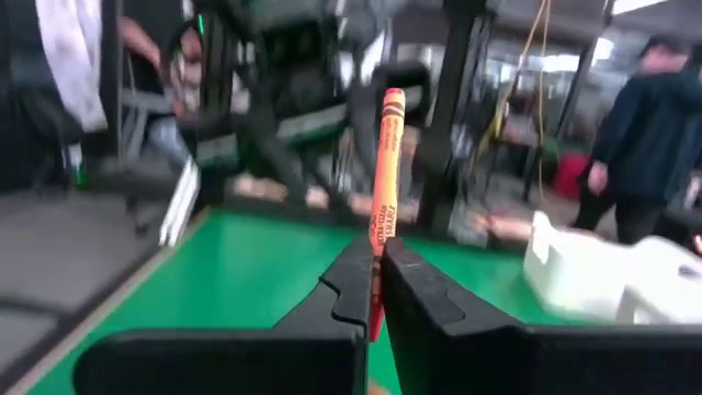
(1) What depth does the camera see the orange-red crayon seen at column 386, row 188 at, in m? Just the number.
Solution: 0.103
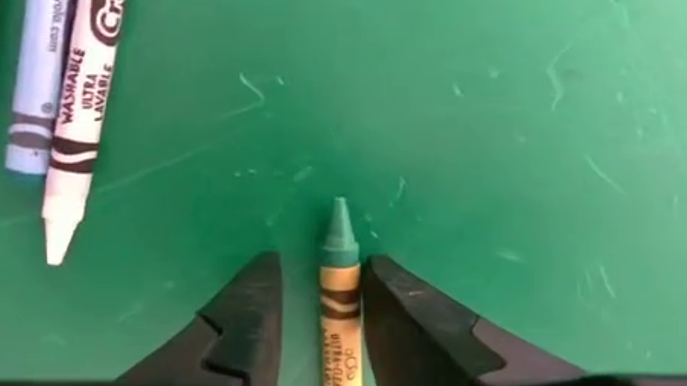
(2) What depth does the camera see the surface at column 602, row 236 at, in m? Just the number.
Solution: 0.111
